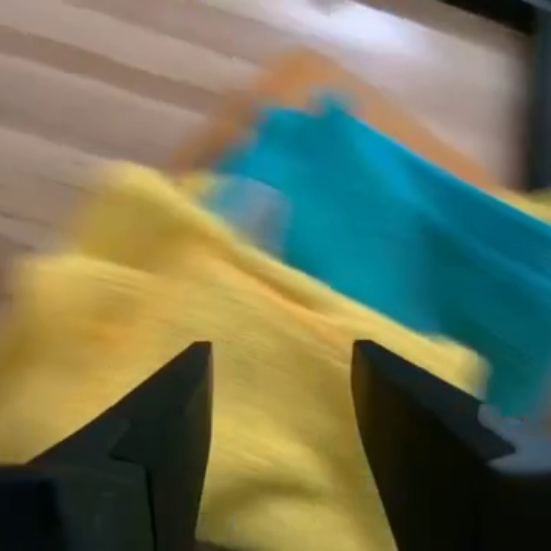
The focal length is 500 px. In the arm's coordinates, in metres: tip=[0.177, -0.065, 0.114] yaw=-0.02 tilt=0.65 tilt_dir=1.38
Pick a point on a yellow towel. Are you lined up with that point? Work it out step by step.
Yellow towel: pixel (189, 308)
Spot straight below the gripper: (248, 382)
Error right in the image ≈ -0.020 m
Error up in the image ≈ 0.024 m
Image right, in the arm's axes = (cos(yaw), sin(yaw)) = (cos(-0.02), sin(-0.02)) = (1.000, -0.020)
Image up, in the arm's axes = (-sin(yaw), cos(yaw)) = (0.020, 1.000)
Move = error right × image right + error up × image up = -0.020 × (1.000, -0.020) + 0.024 × (0.020, 1.000) = (-0.020, 0.024) m
Target = tip + move = (0.177, -0.065) + (-0.020, 0.024) = (0.157, -0.041) m
Length of the move = √((-0.020)² + 0.024²) = 0.031 m
Lined up (within 0.02 m)? 0.031 ≥ 0.02, so no
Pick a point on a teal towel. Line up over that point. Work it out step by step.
Teal towel: pixel (401, 230)
Spot straight below the gripper: (248, 382)
Error right in the image ≈ 0.065 m
Error up in the image ≈ 0.062 m
Image right, in the arm's axes = (cos(yaw), sin(yaw)) = (cos(-0.02), sin(-0.02)) = (1.000, -0.020)
Image up, in the arm's axes = (-sin(yaw), cos(yaw)) = (0.020, 1.000)
Move = error right × image right + error up × image up = 0.065 × (1.000, -0.020) + 0.062 × (0.020, 1.000) = (0.066, 0.061) m
Target = tip + move = (0.177, -0.065) + (0.066, 0.061) = (0.243, -0.004) m
Length of the move = √(0.066² + 0.061²) = 0.090 m
Already lined up (within 0.02 m)? 0.090 ≥ 0.02, so no
